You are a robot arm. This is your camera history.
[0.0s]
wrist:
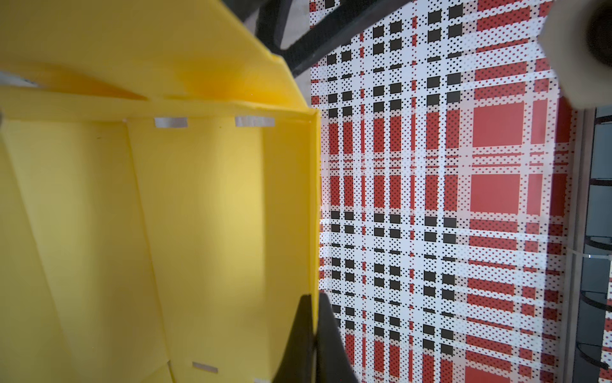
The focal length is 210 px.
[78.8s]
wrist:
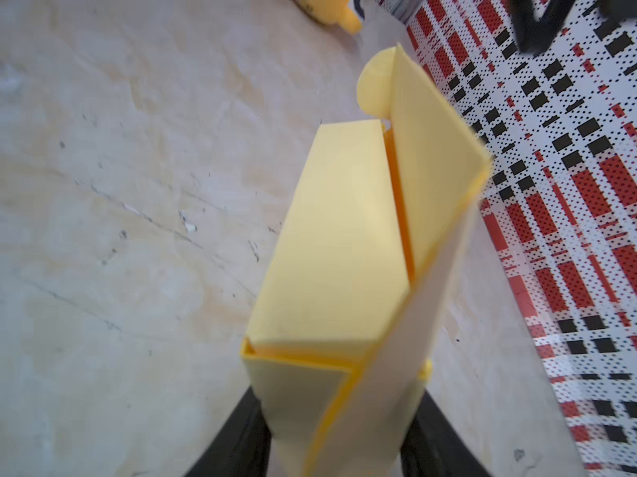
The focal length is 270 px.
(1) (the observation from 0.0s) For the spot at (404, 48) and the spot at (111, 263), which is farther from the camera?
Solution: Farther: the spot at (404, 48)
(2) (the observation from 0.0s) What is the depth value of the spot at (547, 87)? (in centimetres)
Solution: That's 35.3 centimetres.
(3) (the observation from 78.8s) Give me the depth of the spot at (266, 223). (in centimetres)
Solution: 21.5 centimetres or so.
